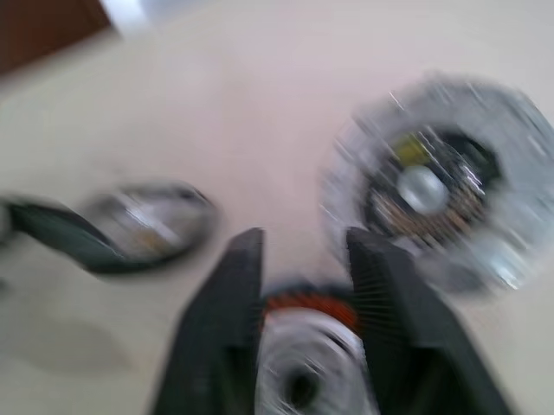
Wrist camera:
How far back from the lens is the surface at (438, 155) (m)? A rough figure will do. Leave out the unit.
0.13
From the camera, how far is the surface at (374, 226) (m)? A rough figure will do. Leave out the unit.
0.14
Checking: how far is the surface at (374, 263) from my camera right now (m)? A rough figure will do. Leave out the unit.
0.08
